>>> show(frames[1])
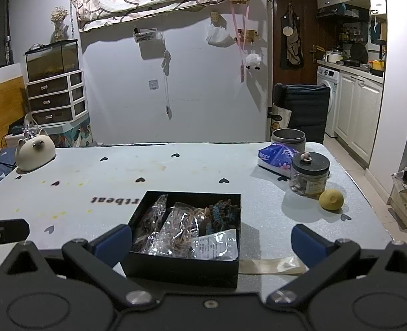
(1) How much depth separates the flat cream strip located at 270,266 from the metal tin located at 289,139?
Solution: It's 33.6 cm farther away.
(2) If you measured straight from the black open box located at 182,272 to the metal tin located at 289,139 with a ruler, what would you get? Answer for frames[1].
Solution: I'd say 53.4 cm.
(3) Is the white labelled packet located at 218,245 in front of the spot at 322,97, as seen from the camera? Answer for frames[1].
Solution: Yes.
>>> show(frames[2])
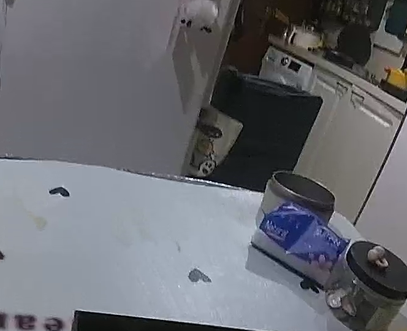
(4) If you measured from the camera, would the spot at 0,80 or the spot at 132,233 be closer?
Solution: The closer one is the spot at 132,233.
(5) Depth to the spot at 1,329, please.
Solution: I'd estimate 34.6 cm.
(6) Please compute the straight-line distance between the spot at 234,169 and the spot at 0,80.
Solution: About 77.3 cm, straight-line.
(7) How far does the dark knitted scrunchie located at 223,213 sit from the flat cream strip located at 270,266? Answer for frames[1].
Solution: My estimate is 12.3 cm.
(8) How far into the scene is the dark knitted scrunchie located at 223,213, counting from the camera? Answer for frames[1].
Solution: Approximately 41.7 cm.
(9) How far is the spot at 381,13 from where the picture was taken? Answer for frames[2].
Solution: I'd estimate 285.6 cm.
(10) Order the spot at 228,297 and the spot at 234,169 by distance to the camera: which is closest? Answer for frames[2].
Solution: The spot at 228,297 sits closer.
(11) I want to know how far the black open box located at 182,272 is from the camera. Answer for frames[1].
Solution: 35.3 cm, roughly.
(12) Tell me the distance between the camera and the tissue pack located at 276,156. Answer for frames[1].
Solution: It's 65.5 cm away.
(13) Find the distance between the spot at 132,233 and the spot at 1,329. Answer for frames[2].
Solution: About 23.1 cm apart.
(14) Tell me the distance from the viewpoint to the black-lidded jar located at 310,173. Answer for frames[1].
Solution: Maybe 53.7 cm.
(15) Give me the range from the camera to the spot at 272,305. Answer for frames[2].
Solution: Approximately 50.6 cm.
